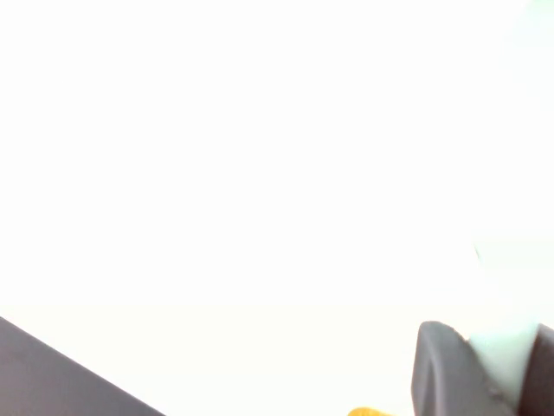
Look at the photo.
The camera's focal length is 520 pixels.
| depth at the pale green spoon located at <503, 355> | 111 mm |
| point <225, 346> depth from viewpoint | 402 mm |
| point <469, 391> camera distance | 88 mm |
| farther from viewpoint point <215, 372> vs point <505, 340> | Point <215, 372> |
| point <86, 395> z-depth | 411 mm |
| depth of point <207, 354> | 409 mm |
